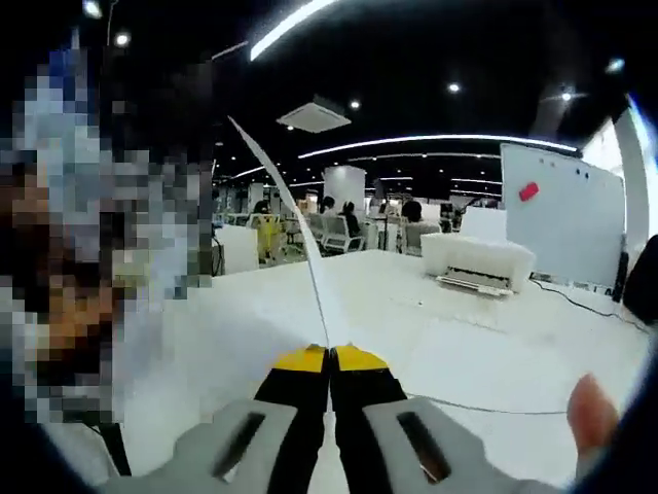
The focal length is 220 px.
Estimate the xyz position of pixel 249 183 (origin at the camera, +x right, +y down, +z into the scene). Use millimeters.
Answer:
(-2059, -1685, 5096)

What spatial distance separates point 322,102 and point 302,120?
23.21 inches

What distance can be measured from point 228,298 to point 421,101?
3581 millimetres

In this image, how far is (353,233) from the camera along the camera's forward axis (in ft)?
11.071

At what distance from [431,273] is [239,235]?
5.926 feet

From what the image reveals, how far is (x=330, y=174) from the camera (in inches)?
212.04

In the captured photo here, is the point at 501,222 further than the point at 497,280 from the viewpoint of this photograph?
Yes

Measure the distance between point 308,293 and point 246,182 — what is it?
5283 mm

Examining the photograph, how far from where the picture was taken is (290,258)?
4.192 meters

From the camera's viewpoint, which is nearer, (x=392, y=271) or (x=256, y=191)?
(x=392, y=271)

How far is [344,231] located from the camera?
129.16 inches

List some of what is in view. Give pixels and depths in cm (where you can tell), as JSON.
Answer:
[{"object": "white table", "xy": [494, 360], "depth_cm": 23.5}, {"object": "paper sheet", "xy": [321, 283]}]

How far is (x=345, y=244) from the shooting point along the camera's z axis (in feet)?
10.666

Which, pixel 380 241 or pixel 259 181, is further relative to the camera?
pixel 259 181

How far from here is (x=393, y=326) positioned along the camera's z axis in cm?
37.8

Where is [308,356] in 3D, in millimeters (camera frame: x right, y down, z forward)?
(-10, 52, 96)

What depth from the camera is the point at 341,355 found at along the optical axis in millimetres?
97

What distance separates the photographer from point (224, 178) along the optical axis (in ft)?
15.422
